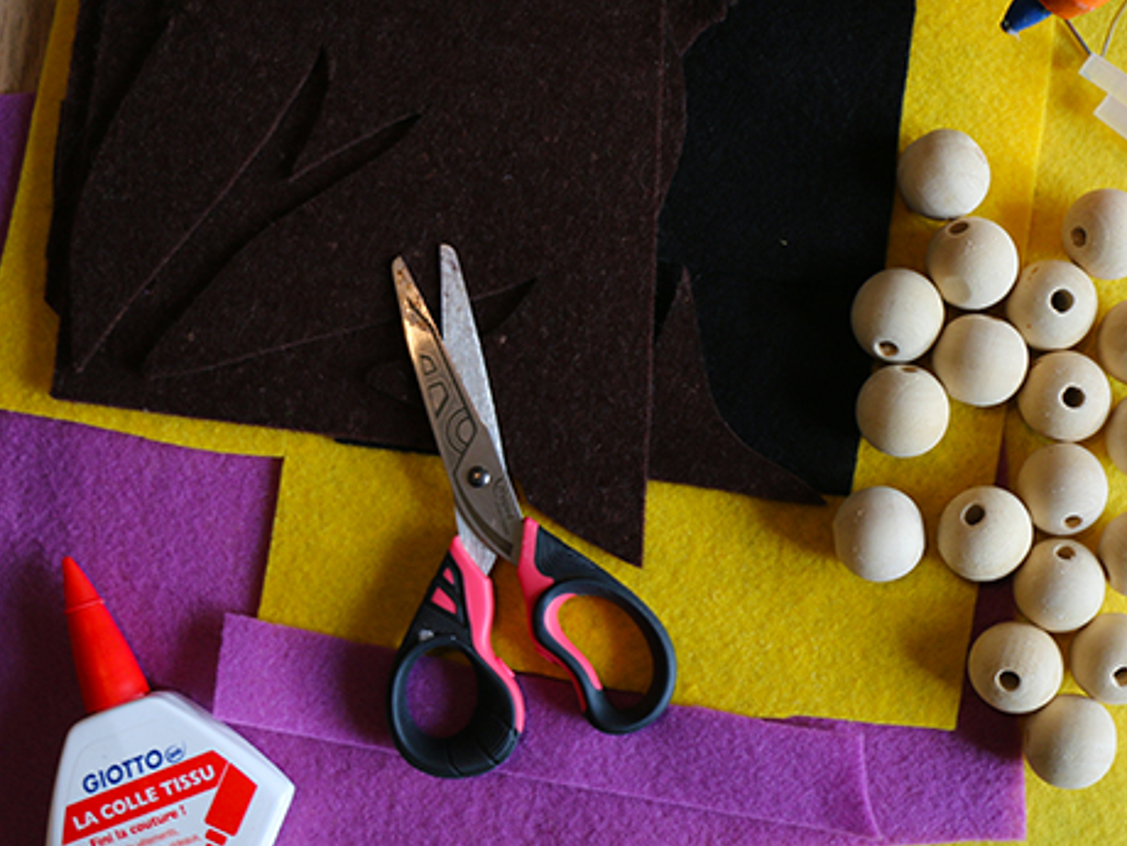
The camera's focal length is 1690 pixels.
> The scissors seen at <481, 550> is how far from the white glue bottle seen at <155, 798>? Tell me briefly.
They're about 109 mm apart.
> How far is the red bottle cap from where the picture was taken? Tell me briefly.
446 mm from the camera.
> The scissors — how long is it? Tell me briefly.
Estimated 133 mm.
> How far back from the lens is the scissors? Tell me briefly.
Approximately 447 mm.
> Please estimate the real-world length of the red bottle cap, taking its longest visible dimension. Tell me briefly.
Maybe 41 mm.
